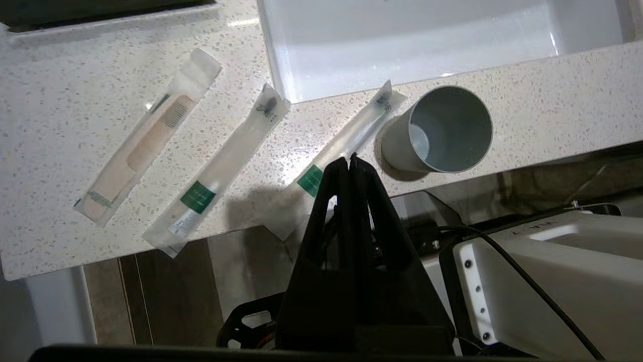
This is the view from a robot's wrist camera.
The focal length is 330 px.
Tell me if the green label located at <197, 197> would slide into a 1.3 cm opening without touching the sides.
No.
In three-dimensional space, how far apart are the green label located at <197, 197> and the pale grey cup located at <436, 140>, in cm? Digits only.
27.2
